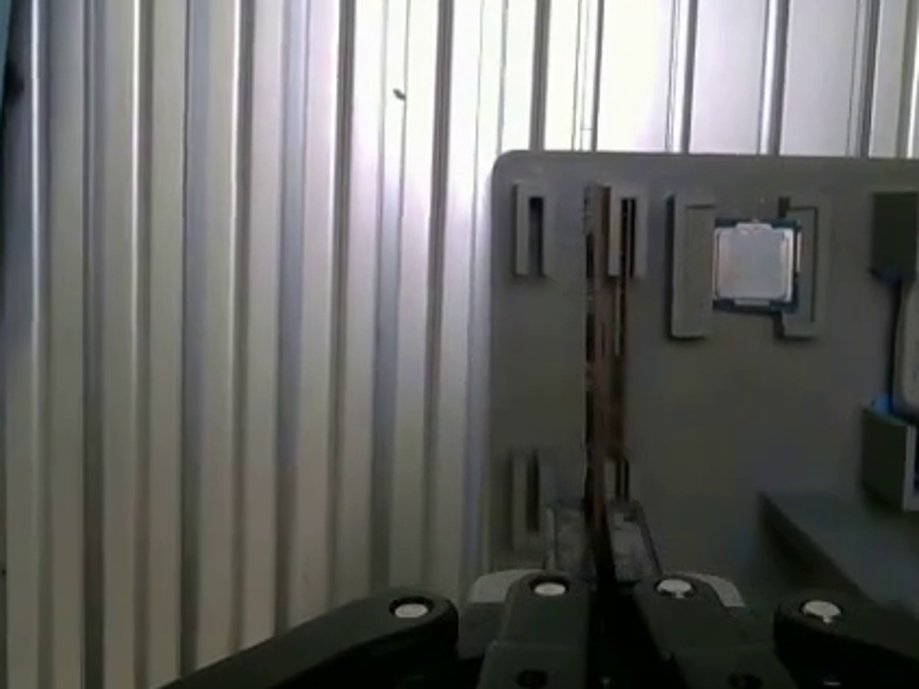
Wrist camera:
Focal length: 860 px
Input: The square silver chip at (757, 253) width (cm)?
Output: 3.2 cm
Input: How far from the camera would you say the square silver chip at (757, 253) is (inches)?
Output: 13.5 in
